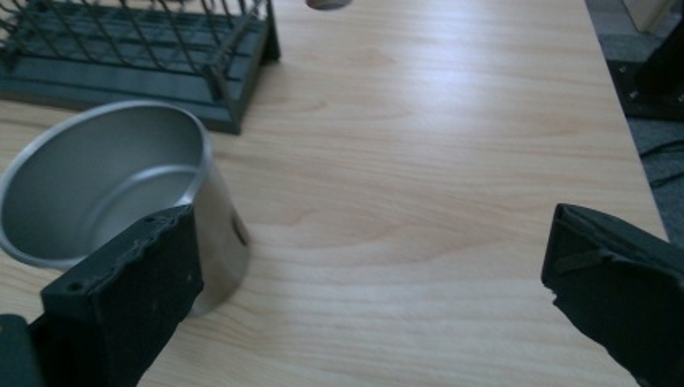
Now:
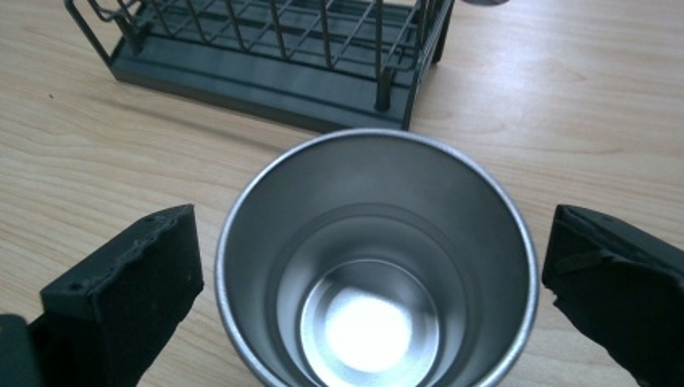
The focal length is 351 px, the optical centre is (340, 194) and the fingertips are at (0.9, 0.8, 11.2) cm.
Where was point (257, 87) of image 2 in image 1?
[118, 92]
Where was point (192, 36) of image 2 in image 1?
[49, 53]
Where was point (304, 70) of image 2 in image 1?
[157, 74]
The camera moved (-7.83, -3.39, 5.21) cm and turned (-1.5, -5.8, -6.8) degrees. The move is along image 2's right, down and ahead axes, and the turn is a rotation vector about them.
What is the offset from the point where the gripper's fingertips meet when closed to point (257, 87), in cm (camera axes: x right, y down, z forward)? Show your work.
Match in image 1: (118, 92)
Lens distortion: small
Without the rotation = (118, 92) rotated by (1.5, 5.8, 6.8) degrees = (176, 65)
Disparity in x = 176 − 257 = -81 px
Pixels from centre = 176 − 340 = -164 px
Depth = (focal length × move right − pixels from centre × move ahead) ÷ disparity = (351 × (-7.83) − (-164) × 5.21) ÷ (-81) = (-2748.33 − (-854.44)) ÷ (-81) = -1893.89 ÷ (-81) = 23.4 cm
Right of the camera = (x − centre x) × depth ÷ focal length = (257 − 340) × 23.4 ÷ 351 = -5.5 cm
Down from the camera = (y − centre y) × depth ÷ focal length = (87 − 194) × 23.4 ÷ 351 = -7.1 cm
From the fingertips = (right, down, depth) − fingertips = (-5.5, -7.1, 23.4) − (0.9, 0.8, 11.2) = (-6.4, -7.9, 12.2) cm
Between the fingers? no
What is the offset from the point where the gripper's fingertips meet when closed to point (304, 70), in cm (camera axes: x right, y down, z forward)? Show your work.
Match in image 1: (157, 74)
Lens distortion: small
Without the rotation = (157, 74) rotated by (1.5, 5.8, 6.8) degrees = (214, 51)
Disparity in x = 214 − 304 = -90 px
Pixels from centre = 214 − 340 = -126 px
Depth = (focal length × move right − pixels from centre × move ahead) ÷ disparity = (351 × (-7.83) − (-126) × 5.21) ÷ (-90) = (-2748.33 − (-656.46)) ÷ (-90) = -2091.87 ÷ (-90) = 23.2 cm
Right of the camera = (x − centre x) × depth ÷ focal length = (304 − 340) × 23.2 ÷ 351 = -2.4 cm
Down from the camera = (y − centre y) × depth ÷ focal length = (70 − 194) × 23.2 ÷ 351 = -8.2 cm
From the fingertips = (right, down, depth) − fingertips = (-2.4, -8.2, 23.2) − (0.9, 0.8, 11.2) = (-3.3, -9.0, 12.0) cm
Between the fingers? no
